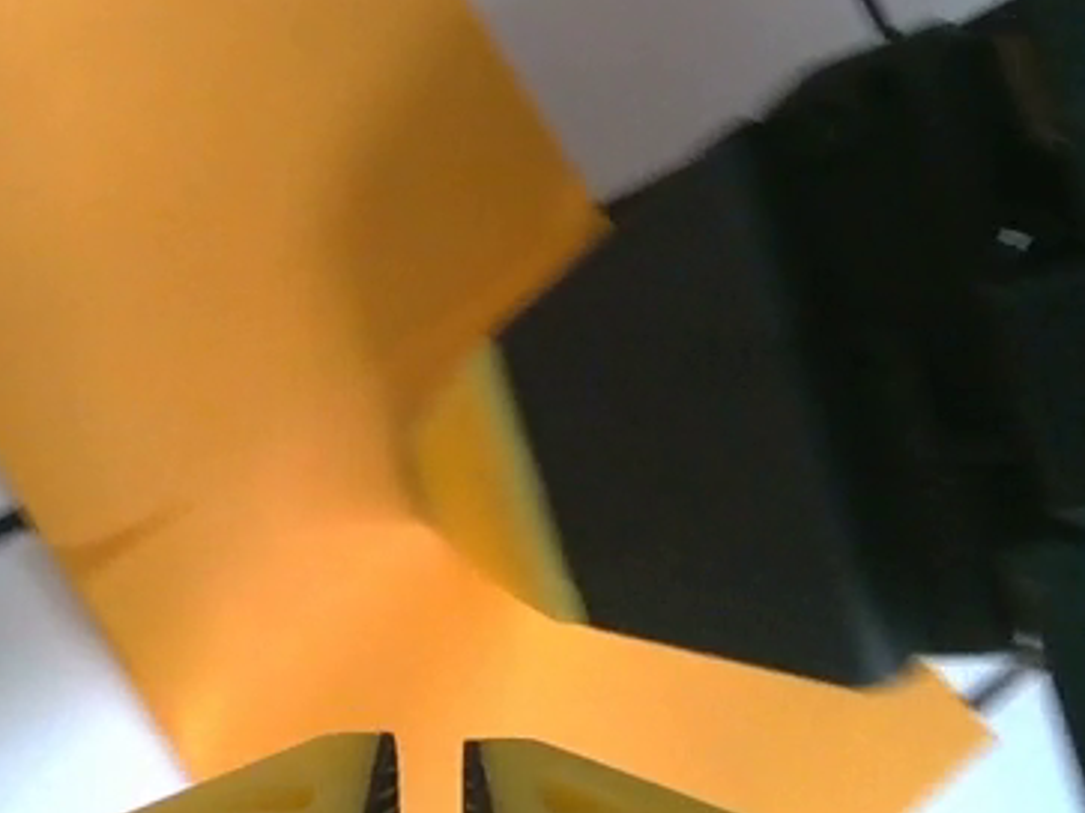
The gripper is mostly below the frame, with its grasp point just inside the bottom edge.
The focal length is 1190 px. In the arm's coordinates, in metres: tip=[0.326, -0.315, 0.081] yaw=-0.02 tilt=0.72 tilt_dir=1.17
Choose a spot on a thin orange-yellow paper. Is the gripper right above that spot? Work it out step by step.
Thin orange-yellow paper: at (91, 7)
Where the gripper would land: (257, 709)
Offset right in the picture ≈ -0.028 m
Offset up in the picture ≈ 0.098 m
Picture right, in the arm's axes = (cos(yaw), sin(yaw)) = (cos(-0.02), sin(-0.02)) = (1.000, -0.020)
Picture up, in the arm's axes = (-sin(yaw), cos(yaw)) = (0.020, 1.000)
Move = offset right * picture right + offset up * picture up = -0.028 * (1.000, -0.020) + 0.098 * (0.020, 1.000) = (-0.026, 0.099) m
Goal = tip + move = (0.326, -0.315) + (-0.026, 0.099) = (0.300, -0.216) m
Distance to move = sqrt((-0.026)^2 + 0.099^2) = 0.102 m
Lined up (within 0.02 m)? 0.102 >= 0.02, so no
